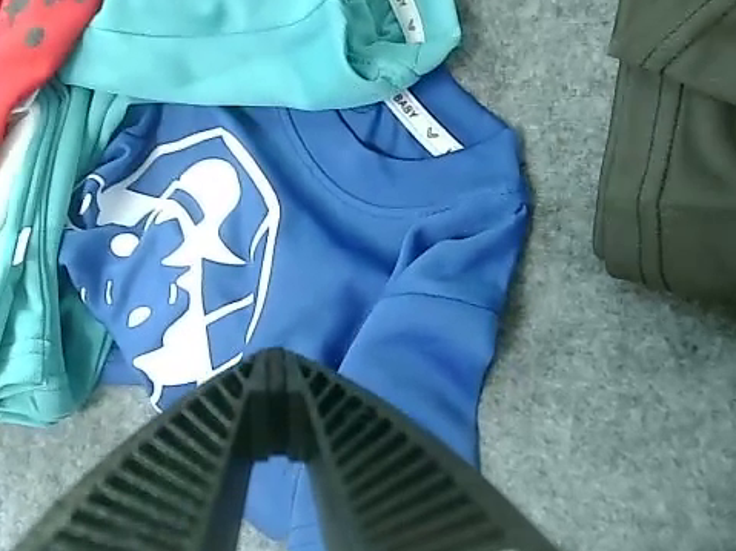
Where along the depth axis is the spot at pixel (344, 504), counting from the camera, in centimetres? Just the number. 9.2
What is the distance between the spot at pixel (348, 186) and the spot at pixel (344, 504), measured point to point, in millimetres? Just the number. 202
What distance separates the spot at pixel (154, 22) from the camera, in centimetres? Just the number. 27.7
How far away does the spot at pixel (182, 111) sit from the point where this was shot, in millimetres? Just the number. 309
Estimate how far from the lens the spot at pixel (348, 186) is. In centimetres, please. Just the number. 28.3
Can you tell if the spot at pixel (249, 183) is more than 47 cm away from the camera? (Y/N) N
